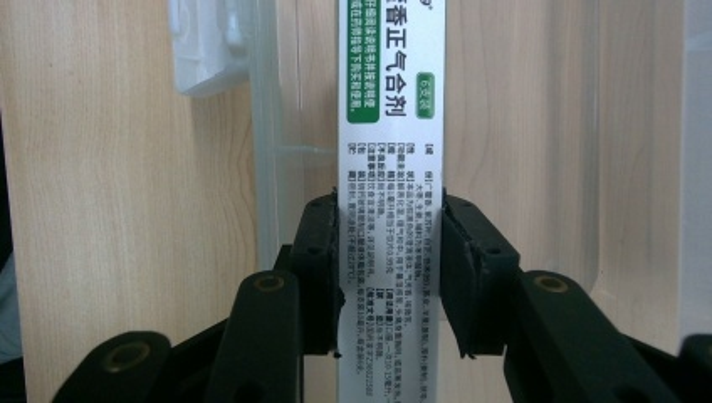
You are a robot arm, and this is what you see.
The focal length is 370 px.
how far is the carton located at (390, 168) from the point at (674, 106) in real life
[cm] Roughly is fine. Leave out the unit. 23
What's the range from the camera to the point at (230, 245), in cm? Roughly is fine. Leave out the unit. 20
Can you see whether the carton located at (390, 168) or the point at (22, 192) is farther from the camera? point at (22, 192)
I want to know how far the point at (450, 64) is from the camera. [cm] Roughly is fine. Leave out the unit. 21
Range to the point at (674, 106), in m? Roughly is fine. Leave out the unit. 0.22
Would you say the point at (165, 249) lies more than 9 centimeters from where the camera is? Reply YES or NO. YES.
